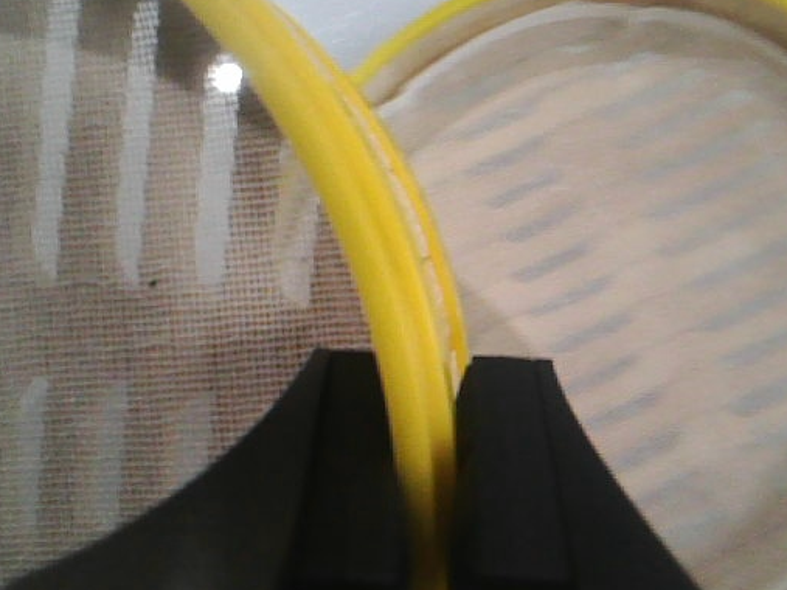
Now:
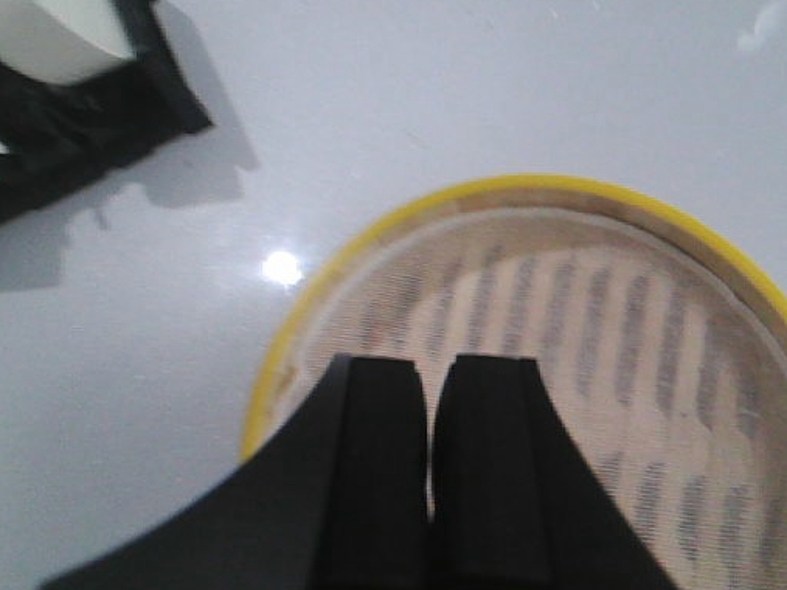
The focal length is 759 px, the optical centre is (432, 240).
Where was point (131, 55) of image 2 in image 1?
out of view
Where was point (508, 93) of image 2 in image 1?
out of view
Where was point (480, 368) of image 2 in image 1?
on the gripper
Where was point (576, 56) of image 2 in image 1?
out of view
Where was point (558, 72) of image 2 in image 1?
out of view
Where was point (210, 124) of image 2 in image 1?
out of view
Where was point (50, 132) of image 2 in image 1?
out of view
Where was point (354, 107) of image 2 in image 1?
out of view
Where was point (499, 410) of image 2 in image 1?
on the gripper
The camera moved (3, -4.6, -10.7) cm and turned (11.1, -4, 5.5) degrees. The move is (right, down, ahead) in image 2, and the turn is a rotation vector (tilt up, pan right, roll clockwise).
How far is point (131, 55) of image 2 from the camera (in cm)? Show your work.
Same point in image 1: out of view, so can't triangulate
Estimated depth: about 41.4 cm
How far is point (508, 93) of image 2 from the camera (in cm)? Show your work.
Same point in image 1: out of view, so can't triangulate
Estimated depth: about 46.2 cm
